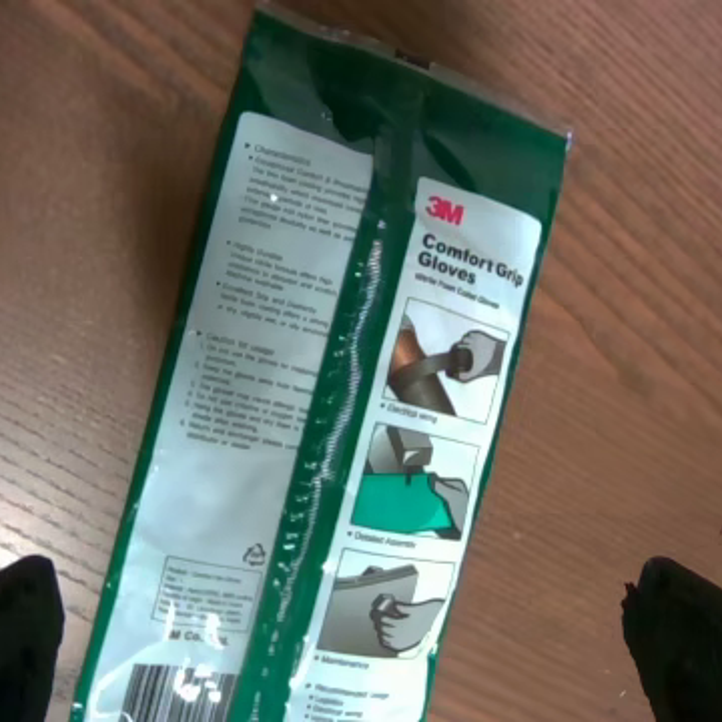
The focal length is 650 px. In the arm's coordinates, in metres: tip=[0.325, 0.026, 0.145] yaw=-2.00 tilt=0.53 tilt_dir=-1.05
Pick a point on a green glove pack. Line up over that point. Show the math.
Green glove pack: at (376, 221)
Where the gripper would land: (210, 444)
Error right in the picture ~ 0.059 m
Error up in the picture ~ 0.081 m
Picture right, in the arm's axes = (cos(yaw), sin(yaw)) = (cos(-2.00), sin(-2.00)) = (-0.416, -0.909)
Picture up, in the arm's axes = (-sin(yaw), cos(yaw)) = (0.909, -0.416)
Move = error right * picture right + error up * picture up = 0.059 * (-0.416, -0.909) + 0.081 * (0.909, -0.416) = (0.049, -0.087) m
Target = tip + move = (0.325, 0.026) + (0.049, -0.087) = (0.374, -0.061) m
Length of the move = sqrt(0.049**2 + (-0.087)**2) = 0.100 m
Lined up before the move (within 0.02 m)? 0.100 >= 0.02, so no
